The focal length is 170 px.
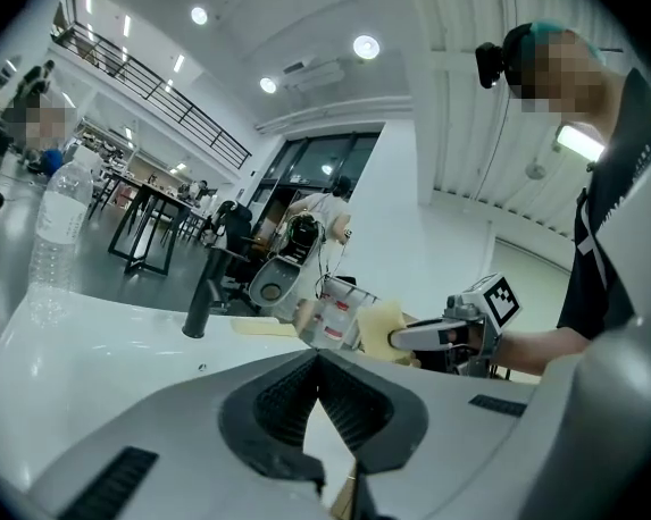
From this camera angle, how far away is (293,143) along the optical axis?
5.01m

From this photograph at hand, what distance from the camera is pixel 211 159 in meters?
4.28

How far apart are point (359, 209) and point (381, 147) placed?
1.54 meters

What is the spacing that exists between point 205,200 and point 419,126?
5886 millimetres

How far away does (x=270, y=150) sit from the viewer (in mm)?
4917

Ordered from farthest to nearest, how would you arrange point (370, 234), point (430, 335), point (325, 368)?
point (370, 234)
point (430, 335)
point (325, 368)

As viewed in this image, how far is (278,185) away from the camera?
4.57m

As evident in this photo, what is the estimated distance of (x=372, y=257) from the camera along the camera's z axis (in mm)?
2573

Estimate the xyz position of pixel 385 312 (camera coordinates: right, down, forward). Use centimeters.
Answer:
(8.4, 7.3, 22.6)

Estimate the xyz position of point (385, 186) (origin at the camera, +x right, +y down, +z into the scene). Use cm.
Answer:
(105.2, -128.2, 279.9)

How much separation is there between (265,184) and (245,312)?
14.721 feet

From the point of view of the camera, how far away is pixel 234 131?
174.42 inches

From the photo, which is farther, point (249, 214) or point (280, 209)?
point (280, 209)

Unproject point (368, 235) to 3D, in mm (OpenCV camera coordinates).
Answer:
(690, -393, 2691)

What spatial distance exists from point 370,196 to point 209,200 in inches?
197.22

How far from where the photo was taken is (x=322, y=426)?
8.15 inches

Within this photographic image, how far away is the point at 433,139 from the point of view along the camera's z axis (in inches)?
55.75

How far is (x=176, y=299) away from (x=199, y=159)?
16.790 ft

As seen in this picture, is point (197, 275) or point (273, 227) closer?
point (197, 275)

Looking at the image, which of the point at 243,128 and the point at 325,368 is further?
the point at 243,128

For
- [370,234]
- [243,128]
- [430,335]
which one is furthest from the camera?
[243,128]

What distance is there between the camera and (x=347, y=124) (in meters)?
3.74

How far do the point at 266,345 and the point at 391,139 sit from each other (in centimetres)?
406.4
